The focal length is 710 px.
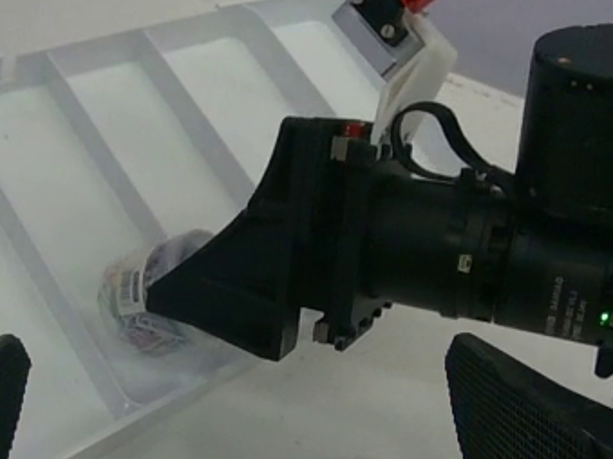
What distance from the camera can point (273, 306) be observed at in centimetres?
30.3

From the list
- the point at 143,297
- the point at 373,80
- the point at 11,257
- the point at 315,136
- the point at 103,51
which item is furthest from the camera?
the point at 373,80

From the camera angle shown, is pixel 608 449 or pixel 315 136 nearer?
pixel 608 449

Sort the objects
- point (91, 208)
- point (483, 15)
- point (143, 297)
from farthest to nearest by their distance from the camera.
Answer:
point (483, 15) > point (91, 208) > point (143, 297)

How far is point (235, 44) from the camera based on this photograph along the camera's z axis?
61.4 cm

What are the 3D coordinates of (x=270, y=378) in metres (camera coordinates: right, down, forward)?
(-0.024, 0.099, 0.462)

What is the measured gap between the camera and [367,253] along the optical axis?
29.7cm

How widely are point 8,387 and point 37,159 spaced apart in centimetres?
37.5

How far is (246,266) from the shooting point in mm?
309

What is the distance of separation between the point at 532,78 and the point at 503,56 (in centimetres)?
51.2

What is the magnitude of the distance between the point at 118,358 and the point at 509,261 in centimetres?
25.6

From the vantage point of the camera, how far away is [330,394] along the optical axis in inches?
18.59

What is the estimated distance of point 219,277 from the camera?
0.318 metres

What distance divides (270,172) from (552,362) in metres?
0.363

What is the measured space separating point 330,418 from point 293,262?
0.206m

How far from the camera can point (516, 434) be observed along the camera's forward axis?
11.2 cm

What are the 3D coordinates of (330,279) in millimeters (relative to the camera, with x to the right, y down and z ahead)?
(10, 21, 301)

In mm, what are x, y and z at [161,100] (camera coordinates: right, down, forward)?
(-113, -100, 550)

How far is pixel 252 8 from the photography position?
60.4 cm

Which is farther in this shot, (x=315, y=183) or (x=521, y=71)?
(x=521, y=71)

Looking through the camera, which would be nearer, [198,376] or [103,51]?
[198,376]

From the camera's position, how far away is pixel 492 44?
72.2 centimetres

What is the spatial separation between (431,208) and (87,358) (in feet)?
0.780
